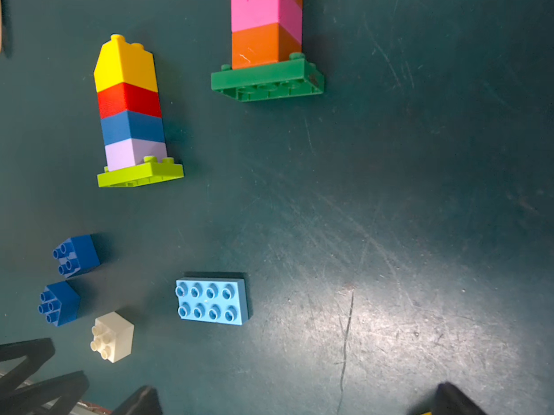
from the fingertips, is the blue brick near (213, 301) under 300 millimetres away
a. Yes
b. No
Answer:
a
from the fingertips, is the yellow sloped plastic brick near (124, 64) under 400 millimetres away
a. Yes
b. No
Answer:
a
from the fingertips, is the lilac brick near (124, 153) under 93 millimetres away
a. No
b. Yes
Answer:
a
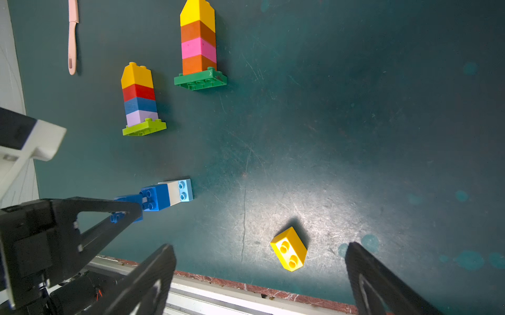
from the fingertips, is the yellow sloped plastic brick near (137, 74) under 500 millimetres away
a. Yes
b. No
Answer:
a
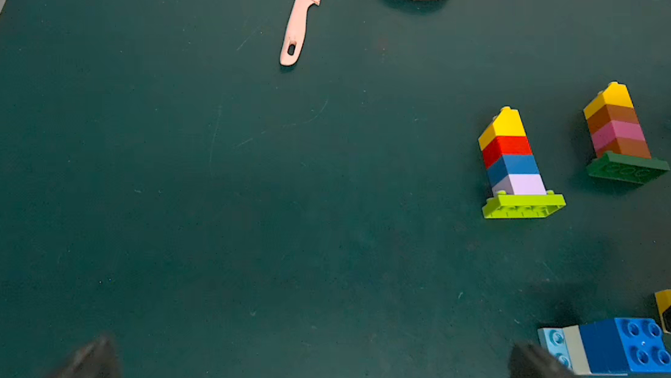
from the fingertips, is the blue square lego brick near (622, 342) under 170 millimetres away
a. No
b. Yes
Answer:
a
